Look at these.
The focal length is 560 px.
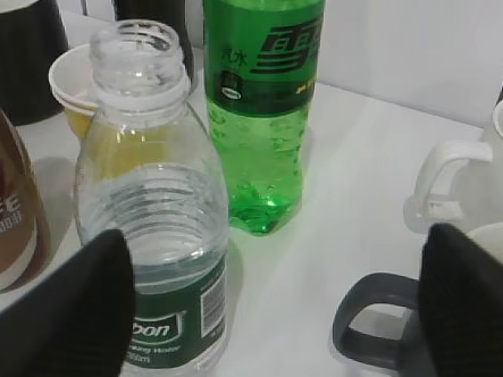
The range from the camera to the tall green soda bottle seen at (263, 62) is twenty-six centimetres.
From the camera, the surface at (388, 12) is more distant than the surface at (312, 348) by thirteen centimetres.
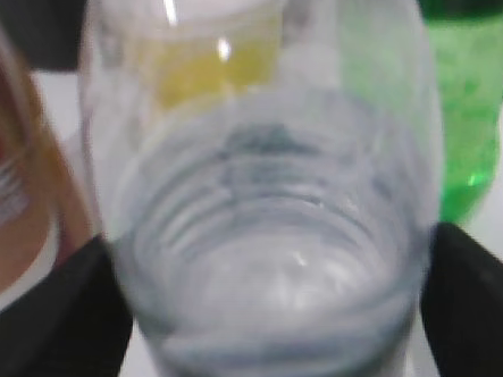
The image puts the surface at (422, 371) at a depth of sixteen centimetres.
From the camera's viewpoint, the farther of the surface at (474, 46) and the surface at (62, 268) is the surface at (474, 46).
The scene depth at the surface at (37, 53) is thirty centimetres.
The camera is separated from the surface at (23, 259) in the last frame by seventeen centimetres.
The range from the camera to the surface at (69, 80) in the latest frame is thirty centimetres.
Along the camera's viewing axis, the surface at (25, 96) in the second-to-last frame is forty-one centimetres out.
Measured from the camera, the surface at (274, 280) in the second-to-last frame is thirty-one centimetres away.
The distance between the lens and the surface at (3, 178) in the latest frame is sixteen centimetres.
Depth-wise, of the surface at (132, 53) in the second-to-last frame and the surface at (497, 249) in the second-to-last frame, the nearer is the surface at (132, 53) in the second-to-last frame.
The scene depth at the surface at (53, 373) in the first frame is nine centimetres.
